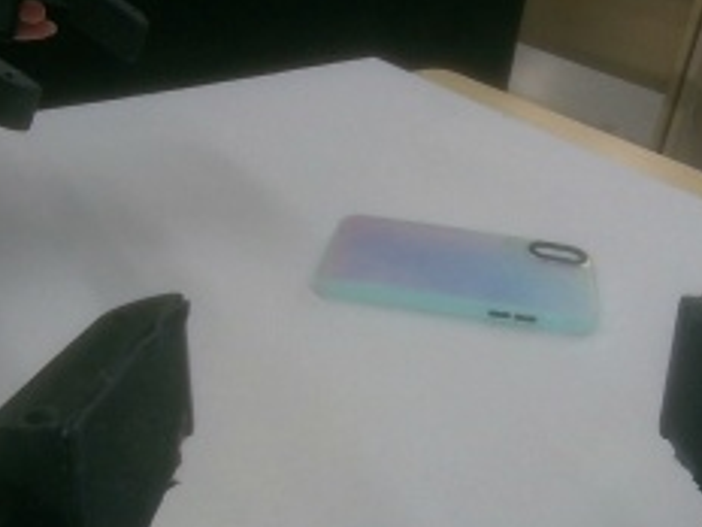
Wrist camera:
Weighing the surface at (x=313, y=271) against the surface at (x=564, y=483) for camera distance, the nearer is the surface at (x=564, y=483).
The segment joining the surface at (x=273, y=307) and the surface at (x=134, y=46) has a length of 16 centimeters.
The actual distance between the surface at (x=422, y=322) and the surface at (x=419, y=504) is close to 11 centimeters.
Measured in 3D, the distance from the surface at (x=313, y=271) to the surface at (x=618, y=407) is 17 centimeters.
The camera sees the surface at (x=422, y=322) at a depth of 33 centimeters.
